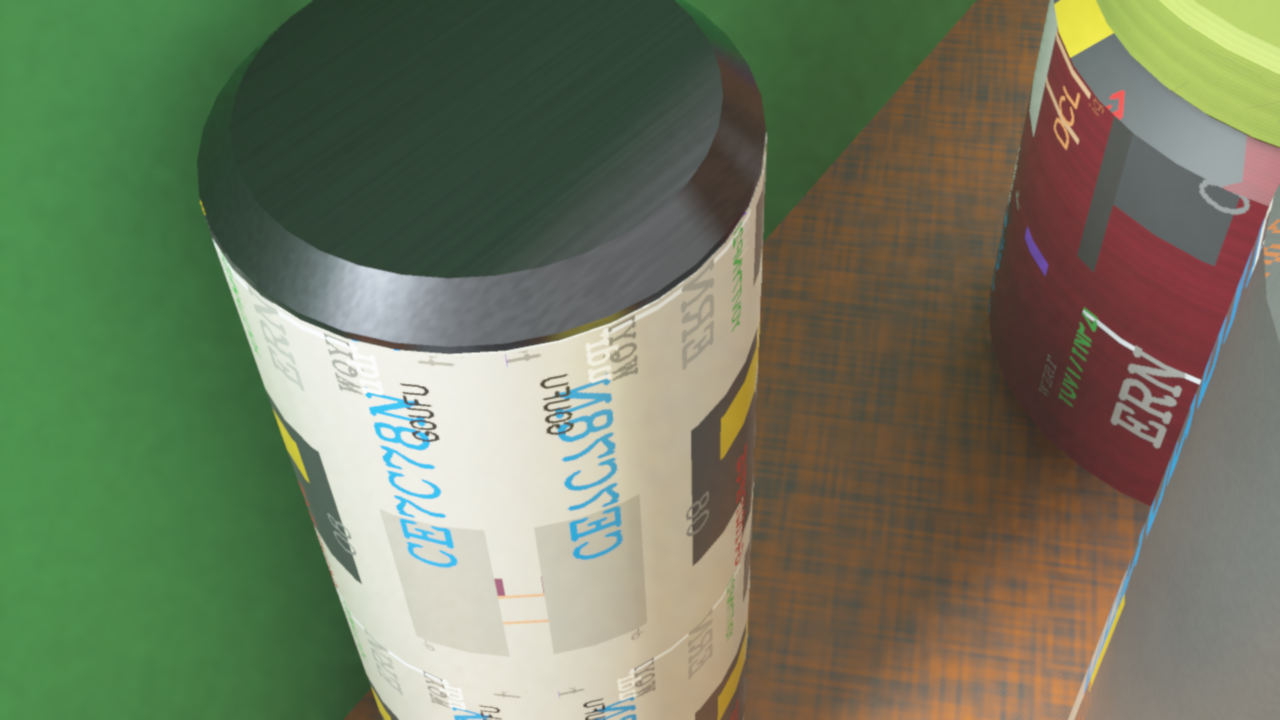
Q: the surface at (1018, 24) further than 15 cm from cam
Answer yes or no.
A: yes
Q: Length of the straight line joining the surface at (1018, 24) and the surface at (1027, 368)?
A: Straight line: 11.4 cm.
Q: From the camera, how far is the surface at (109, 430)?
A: 17.3 cm from the camera.
